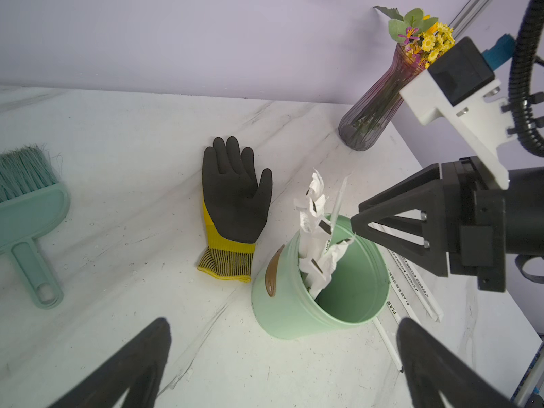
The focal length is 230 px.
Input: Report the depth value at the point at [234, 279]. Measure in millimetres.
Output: That's 323mm.
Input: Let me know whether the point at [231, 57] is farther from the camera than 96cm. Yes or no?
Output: No.
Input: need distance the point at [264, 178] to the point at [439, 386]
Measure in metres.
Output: Straight line: 0.343m.
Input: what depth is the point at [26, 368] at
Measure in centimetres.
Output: Roughly 23.5cm.
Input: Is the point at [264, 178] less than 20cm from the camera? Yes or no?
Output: No.
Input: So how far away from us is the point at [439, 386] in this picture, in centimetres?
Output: About 7.1cm from the camera.
